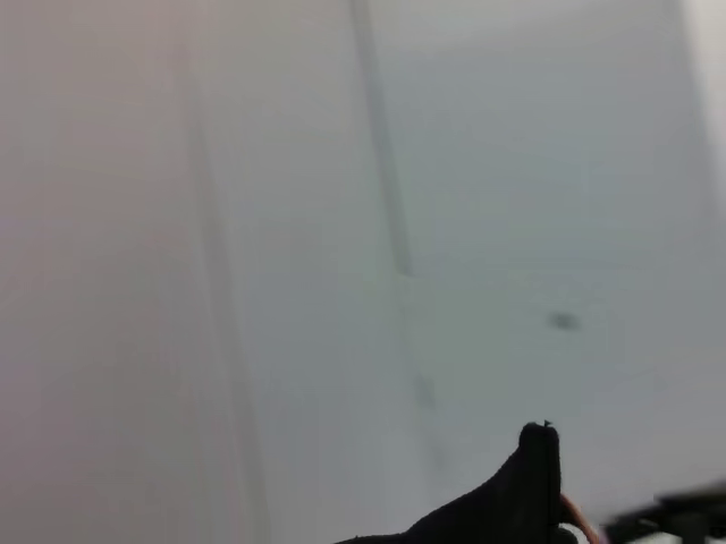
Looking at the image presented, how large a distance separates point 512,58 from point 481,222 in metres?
0.223

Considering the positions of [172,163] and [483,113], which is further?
[483,113]

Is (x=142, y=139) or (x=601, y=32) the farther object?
(x=601, y=32)

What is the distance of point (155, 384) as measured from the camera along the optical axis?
1.843 feet

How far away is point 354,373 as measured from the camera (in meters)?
0.837

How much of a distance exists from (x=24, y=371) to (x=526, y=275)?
25.80 inches

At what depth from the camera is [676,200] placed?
864 mm

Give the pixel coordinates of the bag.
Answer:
[516,499]

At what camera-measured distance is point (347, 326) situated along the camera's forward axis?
2.755 feet

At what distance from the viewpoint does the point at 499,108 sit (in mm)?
946

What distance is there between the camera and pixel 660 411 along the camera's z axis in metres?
0.887

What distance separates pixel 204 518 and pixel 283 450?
0.118m

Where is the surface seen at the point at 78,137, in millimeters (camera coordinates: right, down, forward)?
(-210, -105, 529)

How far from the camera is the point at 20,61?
0.500 metres

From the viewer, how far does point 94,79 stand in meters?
0.551

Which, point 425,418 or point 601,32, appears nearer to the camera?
point 601,32

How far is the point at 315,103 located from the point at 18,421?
53.3 cm

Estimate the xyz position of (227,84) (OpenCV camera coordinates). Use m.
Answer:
(-0.130, -0.195, 0.707)
